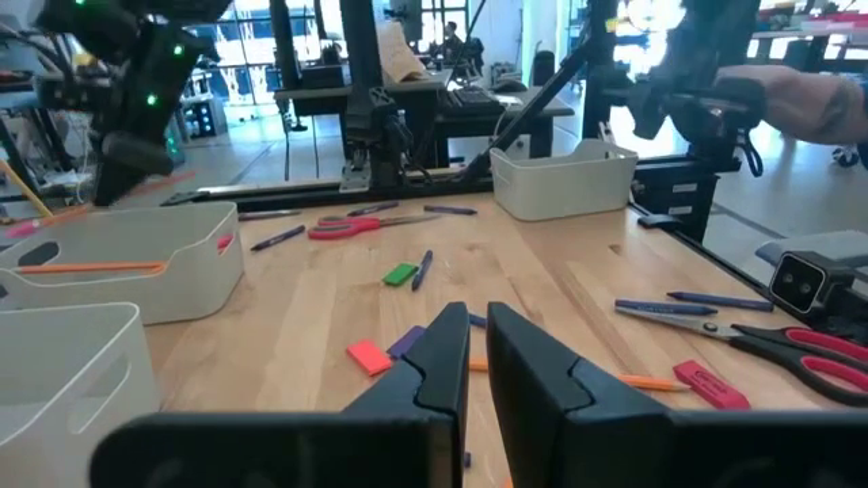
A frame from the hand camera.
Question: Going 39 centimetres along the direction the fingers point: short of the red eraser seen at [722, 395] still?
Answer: no

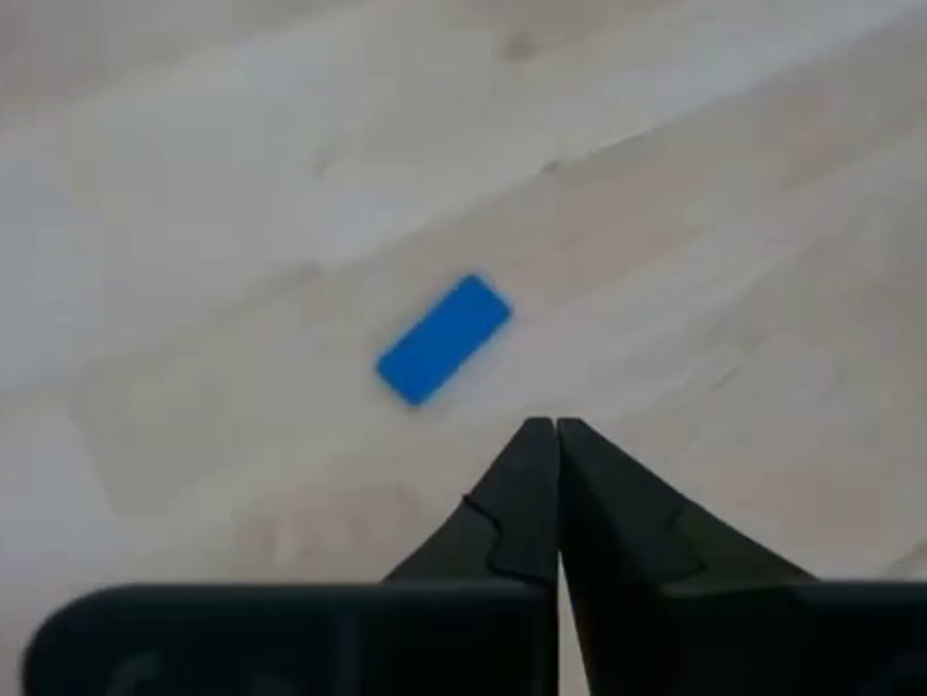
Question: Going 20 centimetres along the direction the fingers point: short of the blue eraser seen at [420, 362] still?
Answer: no

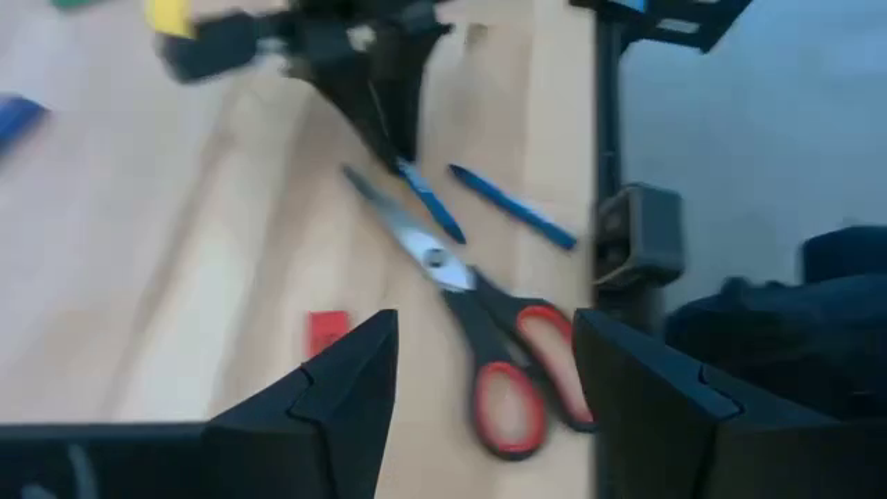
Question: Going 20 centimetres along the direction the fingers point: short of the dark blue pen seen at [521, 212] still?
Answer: no

